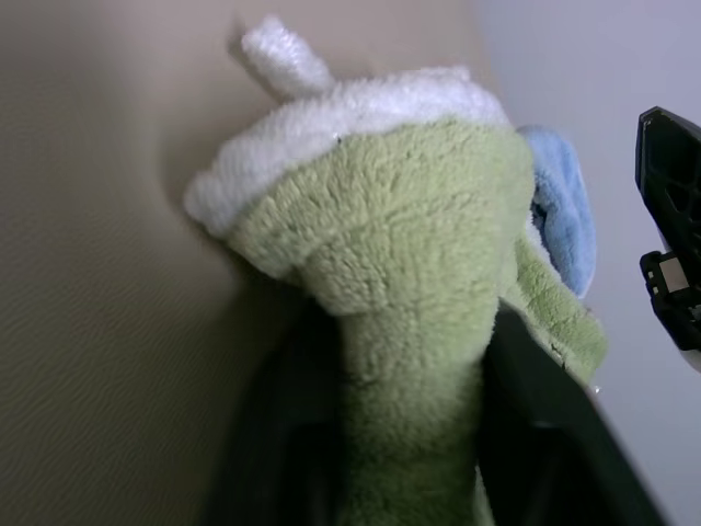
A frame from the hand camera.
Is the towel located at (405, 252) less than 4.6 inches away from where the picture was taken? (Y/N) Y.
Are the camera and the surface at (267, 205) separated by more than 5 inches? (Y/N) N.
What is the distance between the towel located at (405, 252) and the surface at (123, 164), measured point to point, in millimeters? 54 millimeters.
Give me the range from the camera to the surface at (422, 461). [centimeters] 6.3 centimeters.
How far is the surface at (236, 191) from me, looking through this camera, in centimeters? 6.8 centimeters.
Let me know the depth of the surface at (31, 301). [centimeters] 6.3 centimeters.
